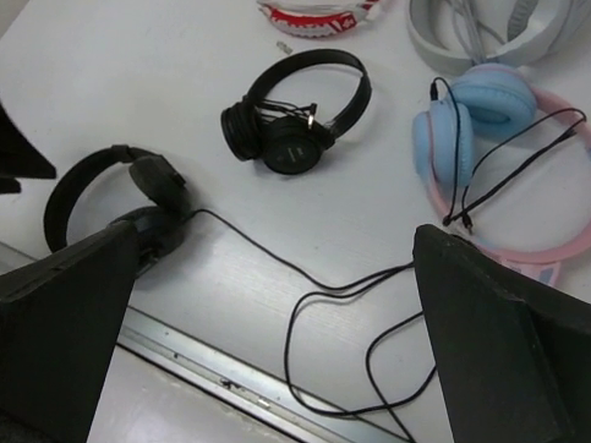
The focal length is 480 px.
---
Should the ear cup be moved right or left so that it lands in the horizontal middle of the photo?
left
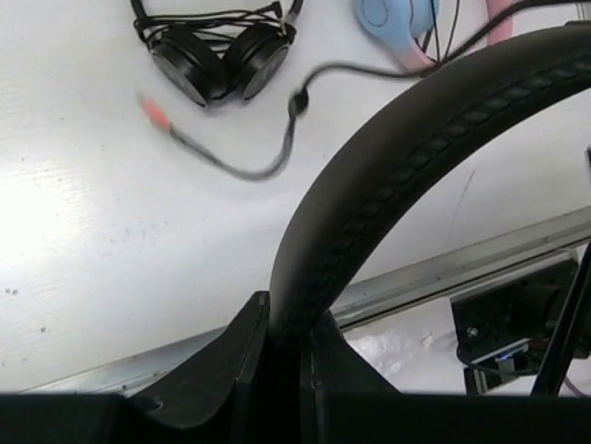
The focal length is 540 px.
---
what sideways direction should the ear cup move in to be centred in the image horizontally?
right
